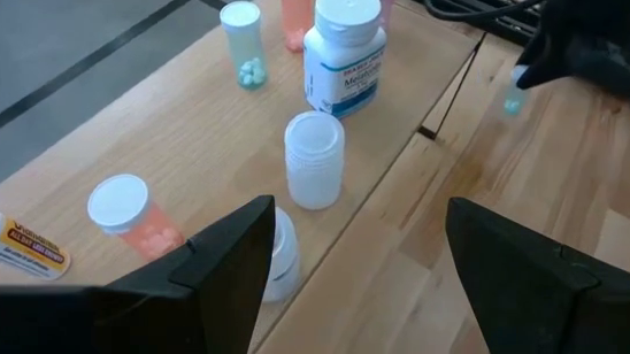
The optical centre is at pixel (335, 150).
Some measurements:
Input: where's the blue label relative to the fingertips? xyz in centimeters, axes x right, y down, z forward
Output: (0.6, -6.5, 14.5)
